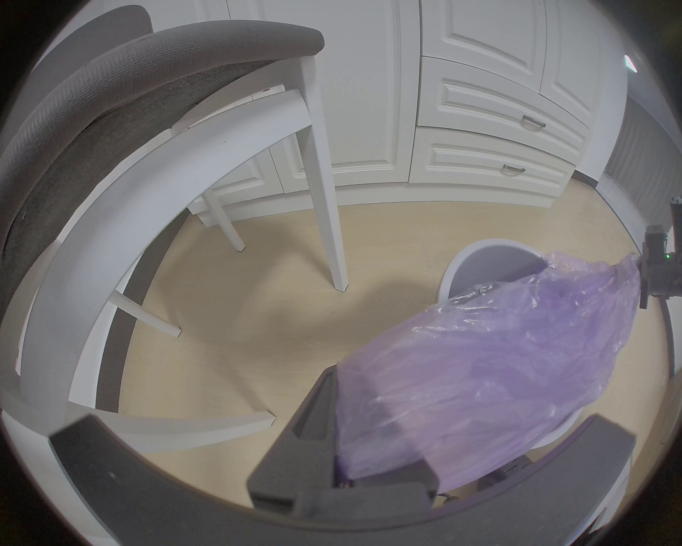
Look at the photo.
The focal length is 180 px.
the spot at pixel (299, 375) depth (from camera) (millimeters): 341
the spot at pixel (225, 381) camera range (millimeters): 339
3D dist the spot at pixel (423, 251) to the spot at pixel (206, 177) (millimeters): 502
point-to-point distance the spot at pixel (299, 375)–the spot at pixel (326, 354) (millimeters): 69
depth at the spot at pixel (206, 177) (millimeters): 87
